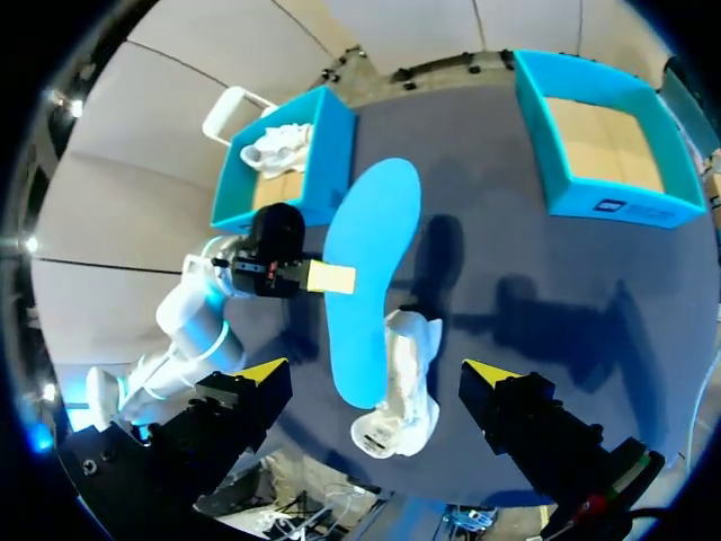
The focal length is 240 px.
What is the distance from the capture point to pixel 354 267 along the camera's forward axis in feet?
0.680

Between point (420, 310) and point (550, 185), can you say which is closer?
point (550, 185)

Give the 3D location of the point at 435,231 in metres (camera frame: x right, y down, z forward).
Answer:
(0.108, -0.084, 0.420)

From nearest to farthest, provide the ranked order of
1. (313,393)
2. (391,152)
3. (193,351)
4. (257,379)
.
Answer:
(257,379) → (193,351) → (391,152) → (313,393)

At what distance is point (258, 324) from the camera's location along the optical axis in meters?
0.617

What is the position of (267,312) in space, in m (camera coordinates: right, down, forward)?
(-0.299, 0.098, 0.600)

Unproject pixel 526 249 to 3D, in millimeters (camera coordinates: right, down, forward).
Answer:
(258, -47, 347)

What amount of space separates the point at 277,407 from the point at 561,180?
0.382 meters

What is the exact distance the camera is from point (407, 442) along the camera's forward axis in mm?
346

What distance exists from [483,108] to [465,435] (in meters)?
0.675

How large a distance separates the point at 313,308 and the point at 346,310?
0.343 m

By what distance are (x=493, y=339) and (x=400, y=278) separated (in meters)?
0.205

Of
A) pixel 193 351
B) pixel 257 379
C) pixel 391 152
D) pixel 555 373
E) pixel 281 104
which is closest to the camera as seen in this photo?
pixel 257 379

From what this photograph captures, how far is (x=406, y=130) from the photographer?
1.489 ft

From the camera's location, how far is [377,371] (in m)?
0.203

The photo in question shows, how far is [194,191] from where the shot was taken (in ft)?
4.265

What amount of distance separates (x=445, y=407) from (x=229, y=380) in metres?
0.422

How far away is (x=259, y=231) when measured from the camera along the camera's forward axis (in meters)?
0.240

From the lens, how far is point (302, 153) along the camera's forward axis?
1.635ft

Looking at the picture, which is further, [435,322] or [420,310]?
[420,310]

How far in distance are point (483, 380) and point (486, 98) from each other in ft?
1.853

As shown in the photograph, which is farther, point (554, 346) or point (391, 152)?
point (391, 152)

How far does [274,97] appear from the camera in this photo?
1.439 meters
